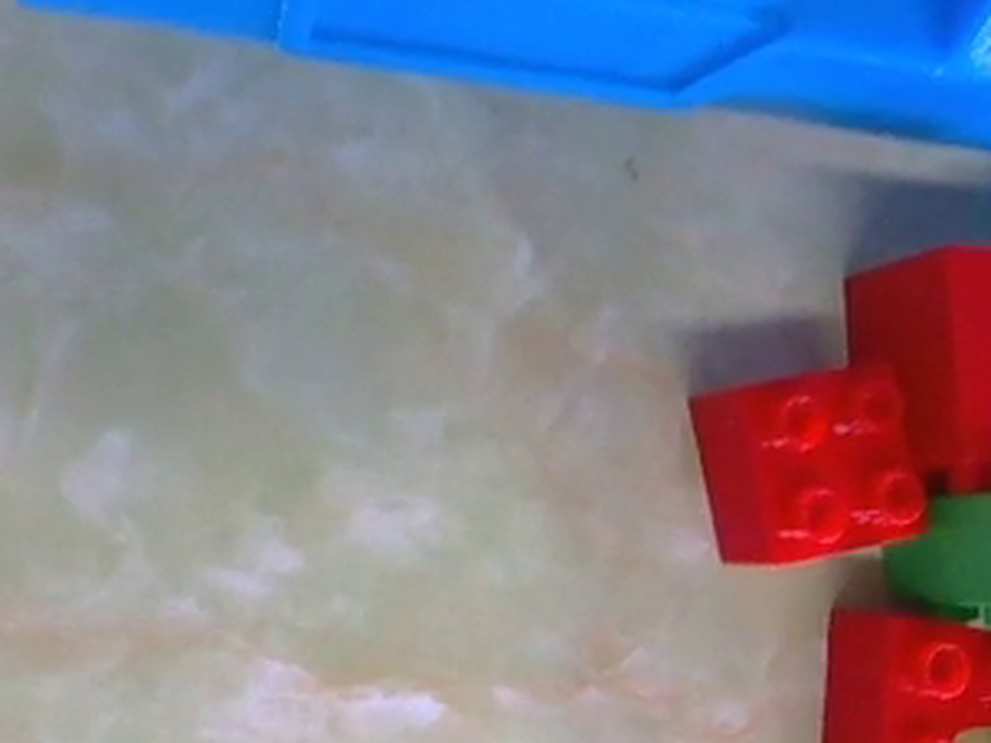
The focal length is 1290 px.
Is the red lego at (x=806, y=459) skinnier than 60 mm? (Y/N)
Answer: Y.
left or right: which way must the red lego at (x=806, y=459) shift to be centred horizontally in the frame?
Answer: left
